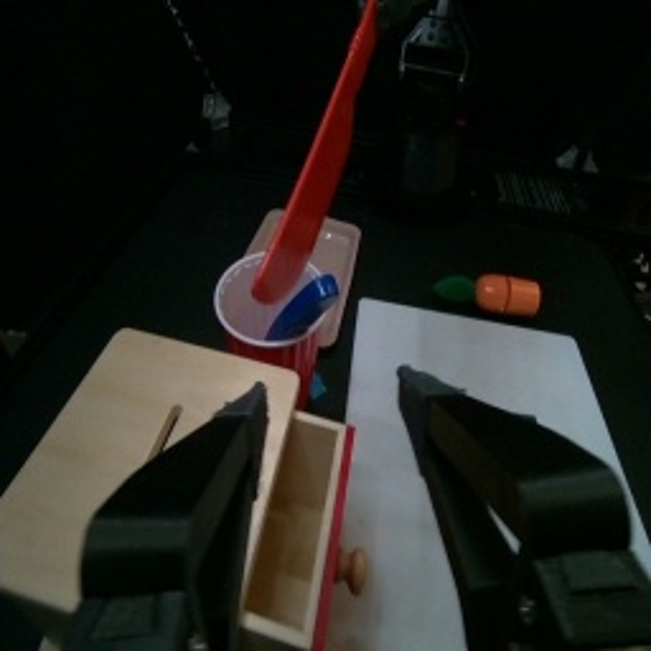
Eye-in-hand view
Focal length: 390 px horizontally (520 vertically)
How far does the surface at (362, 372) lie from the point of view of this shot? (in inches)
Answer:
roughly 17.9 in
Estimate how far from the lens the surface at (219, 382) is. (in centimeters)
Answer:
roughly 28.5 cm
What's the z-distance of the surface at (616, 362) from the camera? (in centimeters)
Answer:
roughly 48.7 cm
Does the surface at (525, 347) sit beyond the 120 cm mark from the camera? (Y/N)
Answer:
N
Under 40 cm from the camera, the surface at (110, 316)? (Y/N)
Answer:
N
